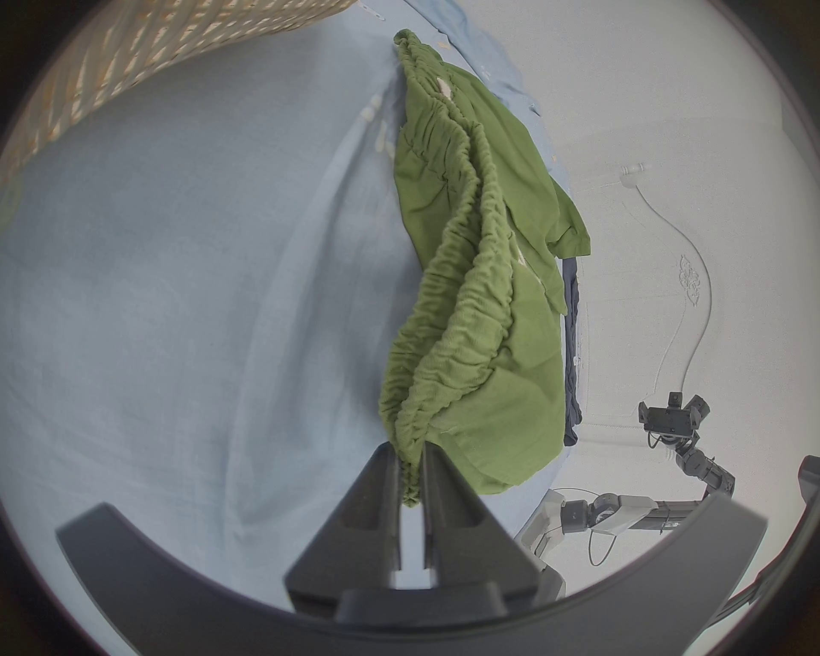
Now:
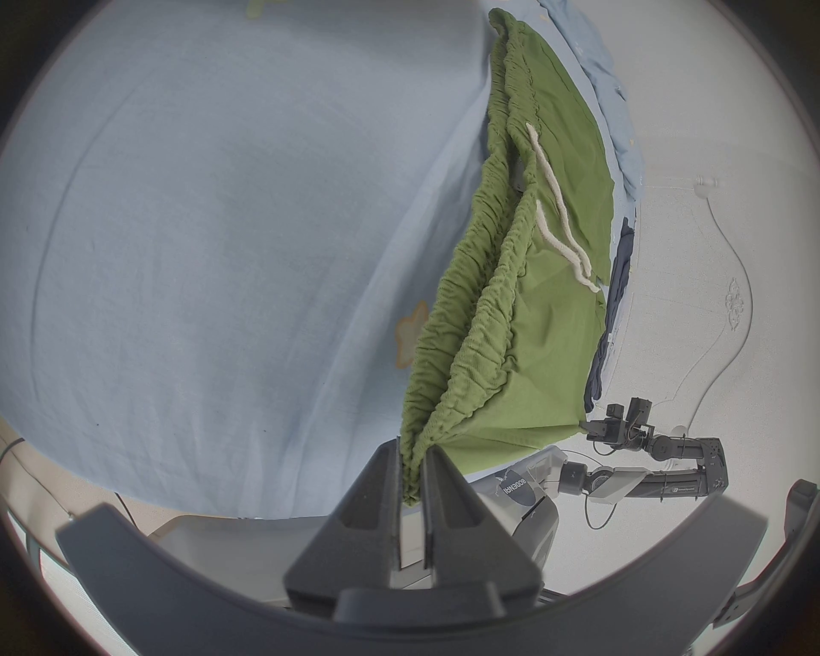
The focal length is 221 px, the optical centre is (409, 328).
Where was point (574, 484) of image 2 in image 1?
[577, 524]
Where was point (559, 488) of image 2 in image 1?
[563, 531]
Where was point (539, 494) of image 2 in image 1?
[537, 569]
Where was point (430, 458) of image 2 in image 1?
on the gripper
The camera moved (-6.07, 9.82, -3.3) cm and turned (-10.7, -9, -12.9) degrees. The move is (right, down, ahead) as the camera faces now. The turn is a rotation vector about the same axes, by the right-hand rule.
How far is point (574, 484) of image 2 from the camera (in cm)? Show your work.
Match in image 1: (577, 524)
Lens distortion: too large to triangulate
Estimated depth ≈ 38.8 cm
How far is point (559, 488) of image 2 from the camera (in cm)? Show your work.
Match in image 1: (563, 531)
Lens distortion: too large to triangulate
Estimated depth ≈ 41.1 cm
